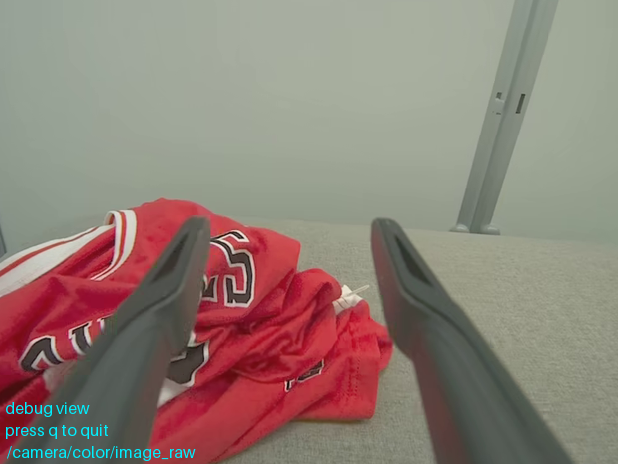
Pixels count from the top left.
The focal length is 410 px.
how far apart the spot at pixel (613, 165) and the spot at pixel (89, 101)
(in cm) approx 98.7cm
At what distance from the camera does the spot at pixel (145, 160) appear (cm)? About 75.6cm from the camera.
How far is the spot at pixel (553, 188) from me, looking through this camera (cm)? 81.9cm or so.
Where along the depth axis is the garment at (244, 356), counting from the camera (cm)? 24.2cm, roughly.
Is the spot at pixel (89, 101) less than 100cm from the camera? Yes
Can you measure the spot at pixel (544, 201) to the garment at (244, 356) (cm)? approx 78.4cm
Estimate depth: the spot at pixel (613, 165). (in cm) Roughly 79.9cm from the viewpoint.
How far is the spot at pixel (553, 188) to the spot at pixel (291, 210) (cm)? Just about 51.0cm.
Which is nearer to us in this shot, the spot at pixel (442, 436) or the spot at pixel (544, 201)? That would be the spot at pixel (442, 436).
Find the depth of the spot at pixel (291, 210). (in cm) Depth: 81.5cm.
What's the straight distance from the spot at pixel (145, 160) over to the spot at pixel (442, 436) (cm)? 78.3cm
